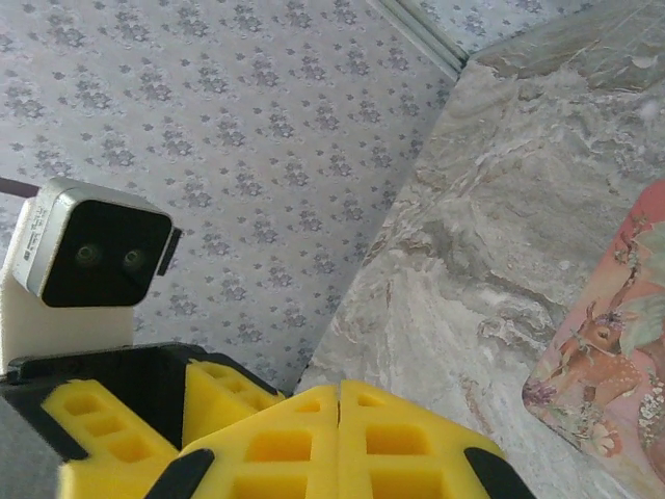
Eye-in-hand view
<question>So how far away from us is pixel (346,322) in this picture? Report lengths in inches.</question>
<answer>26.4 in</answer>
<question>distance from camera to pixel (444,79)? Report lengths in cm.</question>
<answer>80.7 cm</answer>
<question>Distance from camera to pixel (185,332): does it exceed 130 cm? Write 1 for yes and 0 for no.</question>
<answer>0</answer>
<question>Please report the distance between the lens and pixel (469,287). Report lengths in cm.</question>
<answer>48.1 cm</answer>
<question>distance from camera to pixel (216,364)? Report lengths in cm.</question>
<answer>17.1 cm</answer>
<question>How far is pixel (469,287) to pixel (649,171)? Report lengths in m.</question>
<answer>0.207 m</answer>
